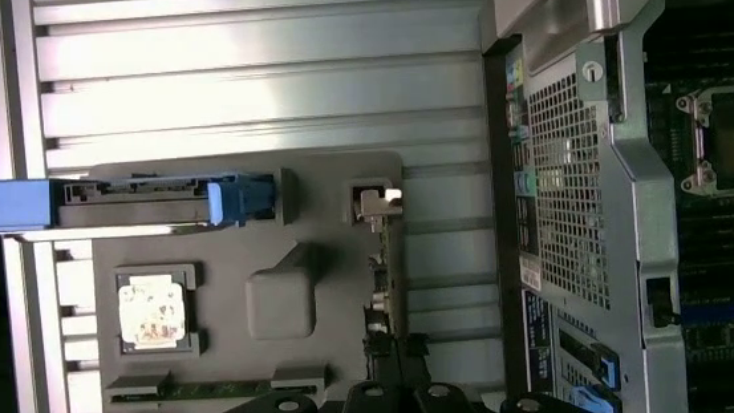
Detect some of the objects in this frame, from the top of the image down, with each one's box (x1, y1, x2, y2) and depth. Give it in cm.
- small metal part: [581, 61, 604, 82]; 22.1 cm
- small metal part: [357, 189, 402, 232]; 24.7 cm
- CPU processor: [115, 264, 202, 357]; 35.0 cm
- small metal part: [516, 398, 540, 413]; 10.4 cm

